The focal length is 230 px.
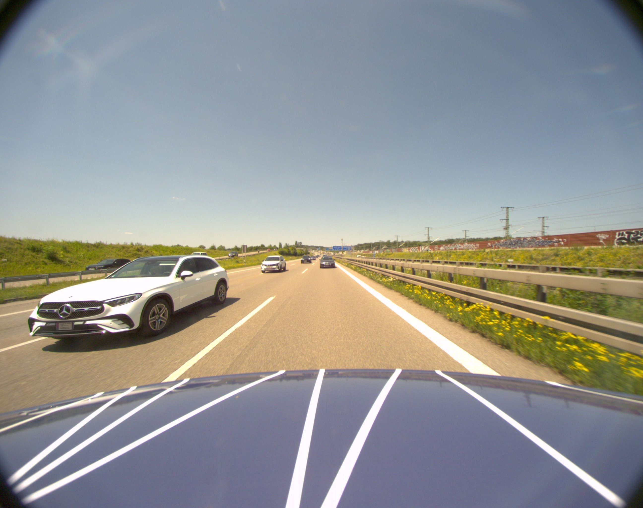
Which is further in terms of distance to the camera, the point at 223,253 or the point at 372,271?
the point at 223,253

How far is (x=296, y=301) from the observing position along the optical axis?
8147 millimetres

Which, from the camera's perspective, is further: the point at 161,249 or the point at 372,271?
the point at 161,249

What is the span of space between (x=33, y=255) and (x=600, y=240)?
69081mm

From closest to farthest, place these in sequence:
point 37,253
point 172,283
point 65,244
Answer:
point 172,283 < point 37,253 < point 65,244

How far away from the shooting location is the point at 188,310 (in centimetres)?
563

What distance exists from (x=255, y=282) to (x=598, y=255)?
1601 inches

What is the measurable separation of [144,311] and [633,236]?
47215 mm

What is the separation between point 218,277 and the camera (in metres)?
7.37

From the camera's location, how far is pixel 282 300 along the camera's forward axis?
860 centimetres

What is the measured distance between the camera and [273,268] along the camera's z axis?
20902 mm

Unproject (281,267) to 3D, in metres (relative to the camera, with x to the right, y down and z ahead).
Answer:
(-3.94, 1.05, 21.71)

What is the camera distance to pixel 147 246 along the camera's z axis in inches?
1776

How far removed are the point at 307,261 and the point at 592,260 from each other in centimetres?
4004

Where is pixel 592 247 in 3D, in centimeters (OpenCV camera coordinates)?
(3574, -117, 2988)

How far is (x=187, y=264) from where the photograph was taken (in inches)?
239

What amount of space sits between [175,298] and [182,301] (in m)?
0.32

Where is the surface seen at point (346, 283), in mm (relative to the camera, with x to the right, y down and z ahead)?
(1337, 1521, 12779)

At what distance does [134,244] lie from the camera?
42.1 meters

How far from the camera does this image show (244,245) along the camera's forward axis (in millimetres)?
55447

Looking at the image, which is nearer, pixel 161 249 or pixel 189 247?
pixel 161 249

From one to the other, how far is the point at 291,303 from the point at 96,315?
484cm

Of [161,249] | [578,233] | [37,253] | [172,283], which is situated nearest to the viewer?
[172,283]
